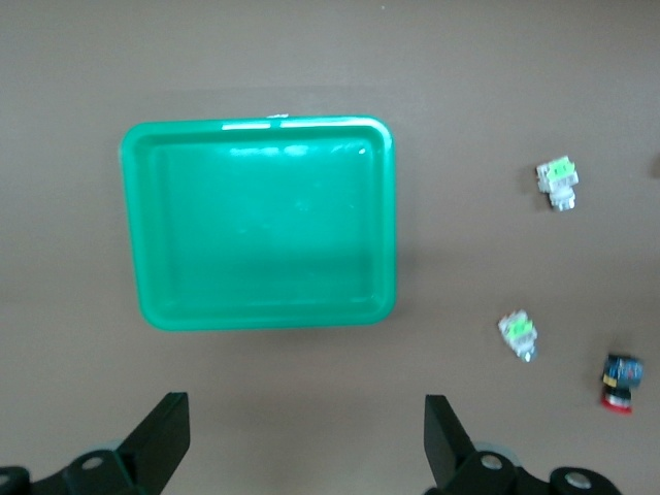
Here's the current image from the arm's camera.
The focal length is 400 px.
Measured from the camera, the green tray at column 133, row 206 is 0.494 m away.
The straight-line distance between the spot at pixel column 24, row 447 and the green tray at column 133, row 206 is 0.429 m.
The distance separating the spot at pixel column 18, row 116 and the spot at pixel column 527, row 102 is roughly 0.643 m.
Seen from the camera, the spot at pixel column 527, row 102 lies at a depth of 0.504 m.
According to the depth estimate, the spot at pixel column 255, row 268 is 0.544 m from the camera.
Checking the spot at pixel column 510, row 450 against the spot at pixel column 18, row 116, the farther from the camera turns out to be the spot at pixel column 510, row 450.
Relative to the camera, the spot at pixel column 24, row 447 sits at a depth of 0.602 m.
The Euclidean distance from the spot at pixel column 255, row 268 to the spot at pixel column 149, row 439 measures 0.431 m.
